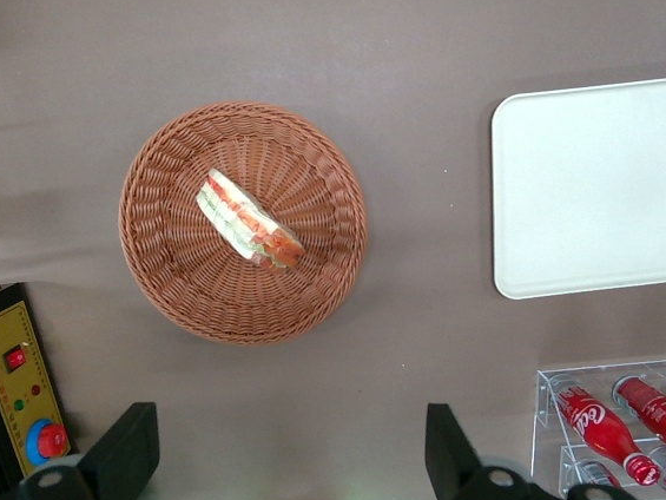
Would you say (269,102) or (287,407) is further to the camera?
(287,407)

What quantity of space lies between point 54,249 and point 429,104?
1.692 ft

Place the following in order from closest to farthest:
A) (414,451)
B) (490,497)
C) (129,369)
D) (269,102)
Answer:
(490,497) → (269,102) → (129,369) → (414,451)

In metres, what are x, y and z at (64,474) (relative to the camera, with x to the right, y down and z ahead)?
(-0.063, 0.053, 0.104)

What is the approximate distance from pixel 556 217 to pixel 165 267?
0.513 metres

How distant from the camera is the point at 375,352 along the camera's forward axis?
0.641 metres

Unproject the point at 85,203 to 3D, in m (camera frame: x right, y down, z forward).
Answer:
(-0.317, -0.059, 0.581)

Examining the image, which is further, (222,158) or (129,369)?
(129,369)

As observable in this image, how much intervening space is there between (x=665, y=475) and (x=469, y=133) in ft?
1.703

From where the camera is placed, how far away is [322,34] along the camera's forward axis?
54.7 cm

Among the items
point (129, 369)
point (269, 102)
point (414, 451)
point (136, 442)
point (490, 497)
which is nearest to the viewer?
point (490, 497)

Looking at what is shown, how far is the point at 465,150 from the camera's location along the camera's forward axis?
58.2 centimetres

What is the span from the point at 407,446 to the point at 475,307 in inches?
9.31

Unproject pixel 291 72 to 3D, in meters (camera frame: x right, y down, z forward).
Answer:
(-0.050, -0.213, 0.555)

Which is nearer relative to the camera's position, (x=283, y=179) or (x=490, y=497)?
(x=490, y=497)

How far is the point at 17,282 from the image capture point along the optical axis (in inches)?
23.53

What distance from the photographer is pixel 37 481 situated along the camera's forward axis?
100 mm

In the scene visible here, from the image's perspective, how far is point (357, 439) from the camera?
0.671 m

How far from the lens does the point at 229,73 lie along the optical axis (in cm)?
55.3

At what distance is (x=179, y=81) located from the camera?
0.553m

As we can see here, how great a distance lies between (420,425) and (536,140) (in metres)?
0.426

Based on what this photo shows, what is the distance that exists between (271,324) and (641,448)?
21.83 inches

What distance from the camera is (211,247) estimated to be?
588 mm
